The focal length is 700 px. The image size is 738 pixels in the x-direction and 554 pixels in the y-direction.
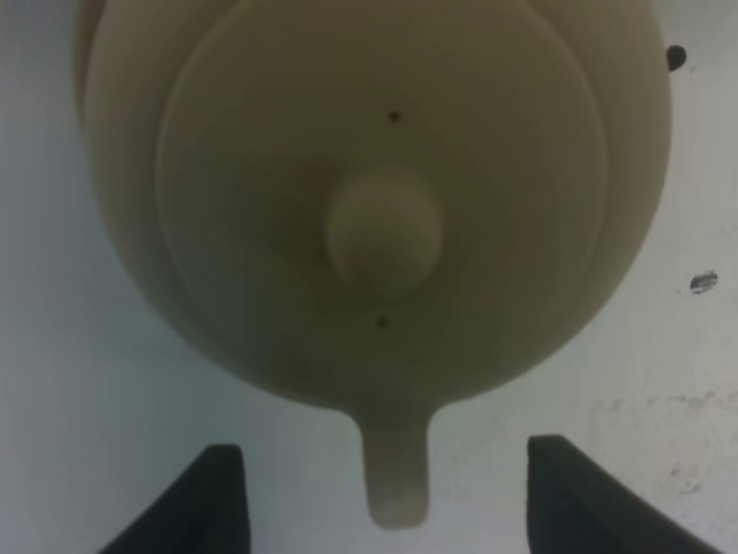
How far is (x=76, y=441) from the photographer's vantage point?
183 millimetres

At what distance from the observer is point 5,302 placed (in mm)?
167

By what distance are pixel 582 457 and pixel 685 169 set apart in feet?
0.269

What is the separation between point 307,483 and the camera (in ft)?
0.630

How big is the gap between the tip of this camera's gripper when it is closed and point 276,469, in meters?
0.075

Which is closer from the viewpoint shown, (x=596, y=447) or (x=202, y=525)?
(x=202, y=525)

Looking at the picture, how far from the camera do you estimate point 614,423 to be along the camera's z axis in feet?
0.615

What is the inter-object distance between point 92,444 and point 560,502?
0.426 ft

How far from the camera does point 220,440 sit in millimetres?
185

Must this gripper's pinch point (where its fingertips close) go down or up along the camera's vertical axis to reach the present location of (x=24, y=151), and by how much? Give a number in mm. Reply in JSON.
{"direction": "up", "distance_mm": 58}

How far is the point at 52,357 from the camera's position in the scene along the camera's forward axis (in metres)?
0.173

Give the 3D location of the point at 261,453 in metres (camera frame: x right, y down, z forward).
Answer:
(-0.030, 0.046, 0.187)

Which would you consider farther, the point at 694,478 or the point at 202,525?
the point at 694,478

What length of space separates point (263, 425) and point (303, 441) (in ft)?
0.038

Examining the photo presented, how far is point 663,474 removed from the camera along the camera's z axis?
195mm

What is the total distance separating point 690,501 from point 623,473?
0.023 meters

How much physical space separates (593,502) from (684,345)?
9.8 cm

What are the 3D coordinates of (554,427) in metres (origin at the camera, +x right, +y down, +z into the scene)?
(0.048, 0.039, 0.187)

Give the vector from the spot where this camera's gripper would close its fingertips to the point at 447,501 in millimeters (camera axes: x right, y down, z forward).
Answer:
(17, 31, 72)

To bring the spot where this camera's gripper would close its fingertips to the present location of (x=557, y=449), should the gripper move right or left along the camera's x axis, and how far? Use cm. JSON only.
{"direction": "right", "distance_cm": 2.6}

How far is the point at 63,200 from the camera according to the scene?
15.7cm

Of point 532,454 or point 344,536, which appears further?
point 344,536

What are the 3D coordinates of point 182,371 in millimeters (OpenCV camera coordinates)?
(-48, 22, 176)

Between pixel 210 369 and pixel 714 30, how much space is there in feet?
0.452

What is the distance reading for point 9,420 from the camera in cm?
17.9
